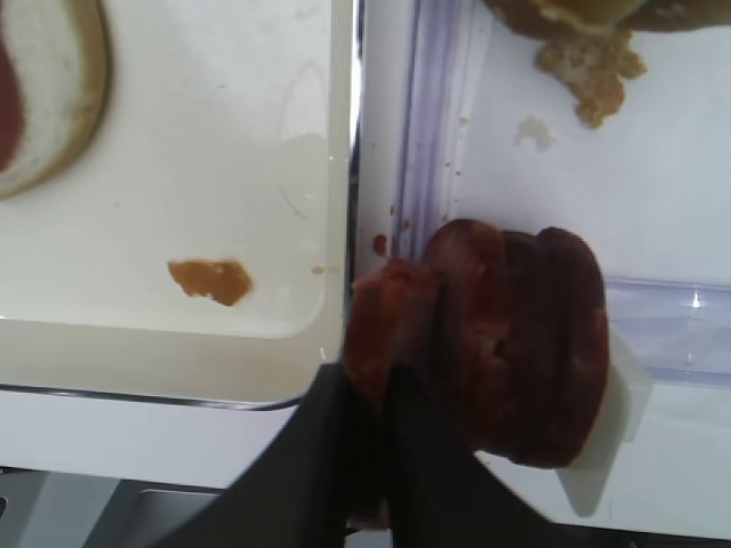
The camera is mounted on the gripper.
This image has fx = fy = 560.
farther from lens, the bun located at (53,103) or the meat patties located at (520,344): The bun
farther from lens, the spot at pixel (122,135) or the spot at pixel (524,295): The spot at pixel (122,135)
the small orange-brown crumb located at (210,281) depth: 179 mm
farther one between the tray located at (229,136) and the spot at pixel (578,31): The tray located at (229,136)
